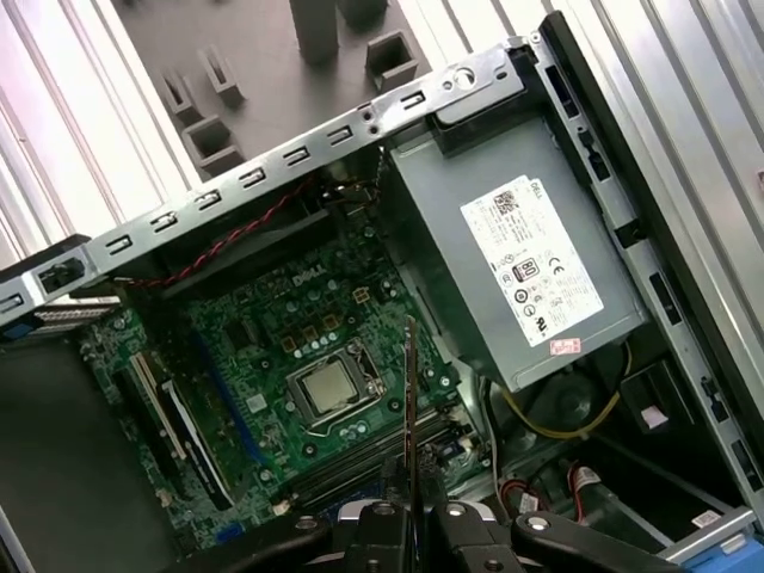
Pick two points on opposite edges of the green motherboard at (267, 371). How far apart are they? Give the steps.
Real span ≈ 24.3 cm
Opposite edges: (131, 439), (413, 299)
Span in the image = √((413 - 131)² + (439 - 299)²) = 315 px
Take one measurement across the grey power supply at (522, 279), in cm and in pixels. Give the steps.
Real span ≈ 11.6 cm
Opposite edges: (463, 152), (562, 364)
Span in the image = √((562 - 463)² + (364 - 152)²) = 234 px
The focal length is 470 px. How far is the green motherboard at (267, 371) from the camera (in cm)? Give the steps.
Depth = focal length · real span / span in the image = 470 · 24.3 / 315 = 36.3 cm
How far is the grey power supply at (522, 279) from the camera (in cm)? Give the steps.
Depth = focal length · real span / span in the image = 470 · 11.6 / 234 = 23.3 cm
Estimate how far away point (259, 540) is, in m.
0.097
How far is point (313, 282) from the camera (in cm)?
36.9
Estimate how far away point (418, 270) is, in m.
0.334
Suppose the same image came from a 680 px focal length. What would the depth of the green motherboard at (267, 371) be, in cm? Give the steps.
Depth = focal length · real span / span in the image = 680 · 24.3 / 315 = 52.5 cm
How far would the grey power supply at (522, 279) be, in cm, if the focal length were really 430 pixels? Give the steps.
Depth = focal length · real span / span in the image = 430 · 11.6 / 234 = 21.3 cm
